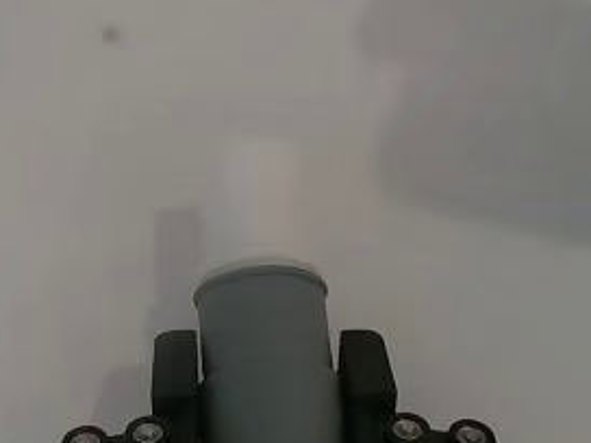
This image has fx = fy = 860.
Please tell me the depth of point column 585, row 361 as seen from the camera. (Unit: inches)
6.8 in.
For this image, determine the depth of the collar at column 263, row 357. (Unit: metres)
0.154 m.
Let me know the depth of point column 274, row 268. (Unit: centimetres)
16.5 cm.
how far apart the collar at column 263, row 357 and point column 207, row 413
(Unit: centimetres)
1.4 cm.
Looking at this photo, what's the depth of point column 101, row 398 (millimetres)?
166 mm.
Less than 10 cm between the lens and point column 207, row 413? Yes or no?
No.
